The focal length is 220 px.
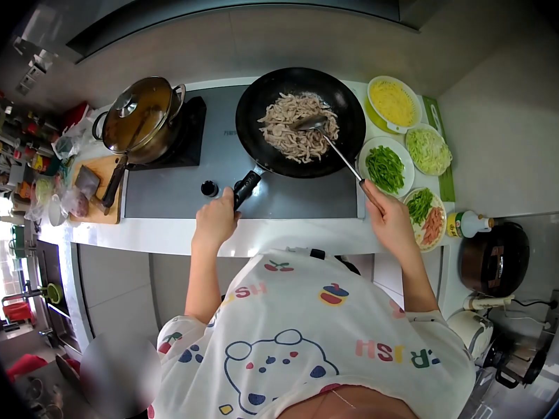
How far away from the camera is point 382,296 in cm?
28.5

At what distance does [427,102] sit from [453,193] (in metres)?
0.38

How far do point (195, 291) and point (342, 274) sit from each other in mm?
264

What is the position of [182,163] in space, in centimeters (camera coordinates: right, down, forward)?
(-28.7, -13.4, 57.7)

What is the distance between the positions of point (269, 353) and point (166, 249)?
1.991 ft

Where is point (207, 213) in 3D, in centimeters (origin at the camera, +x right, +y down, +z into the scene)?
(-13.3, 0.7, 38.2)

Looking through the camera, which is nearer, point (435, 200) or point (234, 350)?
point (234, 350)

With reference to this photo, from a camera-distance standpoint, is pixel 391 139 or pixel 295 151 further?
pixel 391 139

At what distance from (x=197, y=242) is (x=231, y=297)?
115 millimetres

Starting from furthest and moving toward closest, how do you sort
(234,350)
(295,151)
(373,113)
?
(373,113) → (295,151) → (234,350)

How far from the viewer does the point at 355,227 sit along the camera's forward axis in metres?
0.62

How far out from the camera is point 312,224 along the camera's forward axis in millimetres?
607

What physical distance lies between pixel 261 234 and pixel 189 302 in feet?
0.99

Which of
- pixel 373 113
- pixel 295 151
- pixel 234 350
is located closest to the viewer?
pixel 234 350

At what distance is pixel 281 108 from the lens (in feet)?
1.79

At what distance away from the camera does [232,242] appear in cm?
61.4

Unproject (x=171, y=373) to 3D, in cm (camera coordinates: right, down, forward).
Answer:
(-12.6, 18.5, 16.8)

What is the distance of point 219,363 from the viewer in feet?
0.61

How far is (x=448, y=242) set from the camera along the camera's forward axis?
0.60 metres

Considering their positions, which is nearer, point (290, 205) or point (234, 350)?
point (234, 350)

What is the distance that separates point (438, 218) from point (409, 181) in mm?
161

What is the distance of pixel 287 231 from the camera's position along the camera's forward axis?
0.61 m

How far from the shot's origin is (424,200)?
1.862ft
